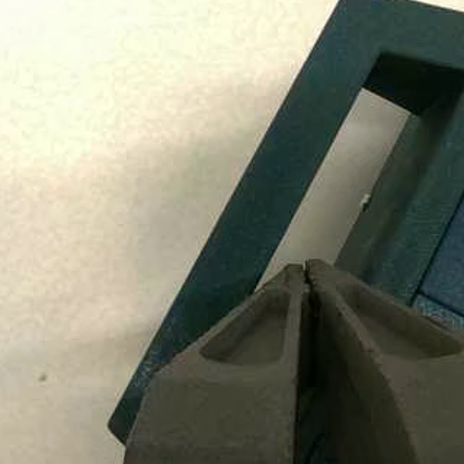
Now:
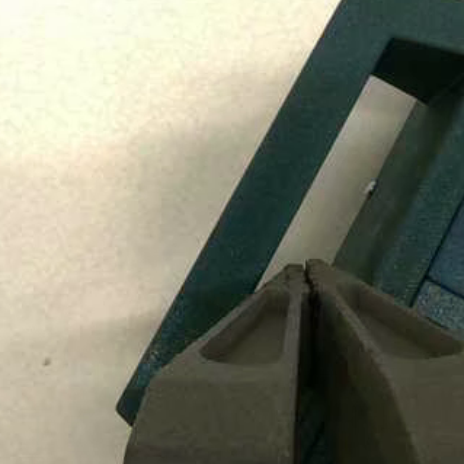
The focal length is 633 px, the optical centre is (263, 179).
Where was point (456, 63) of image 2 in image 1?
[446, 76]
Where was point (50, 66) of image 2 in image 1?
[45, 81]
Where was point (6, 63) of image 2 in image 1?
[2, 79]
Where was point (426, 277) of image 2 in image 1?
[419, 291]
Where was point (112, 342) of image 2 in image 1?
[108, 357]
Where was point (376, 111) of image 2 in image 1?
[369, 123]
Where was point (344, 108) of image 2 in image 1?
[334, 123]
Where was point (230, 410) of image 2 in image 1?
on the gripper
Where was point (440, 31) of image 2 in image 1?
[429, 45]
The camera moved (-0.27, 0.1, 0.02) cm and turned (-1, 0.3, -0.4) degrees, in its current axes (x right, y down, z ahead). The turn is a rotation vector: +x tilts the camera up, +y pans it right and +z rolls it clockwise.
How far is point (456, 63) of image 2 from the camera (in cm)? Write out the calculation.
Match in image 1: (446, 76)
Lens distortion: small
Corrected for the turn = (446, 76) rotated by (1, -0.3, 0.4) degrees = (444, 66)
Shift in x = 444 - 456 = -12 px
Pixels from centre = 444 - 263 = 181 px
Depth = (focal length × move right - pixels from centre × move ahead) / shift = (633 × (-0.27) - 181 × 0.02) / (-12) = (-170.91 - 3.62) / (-12) = -174.53 / (-12) = 14.5 cm
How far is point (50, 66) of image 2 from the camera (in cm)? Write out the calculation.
Match in image 1: (45, 81)
Lens distortion: small
Corrected for the turn = (45, 81) rotated by (1, -0.3, 0.4) degrees = (41, 68)
Shift in x = 41 - 50 = -9 px, too small to triangulate
Estimated depth ≈ 23.0 cm
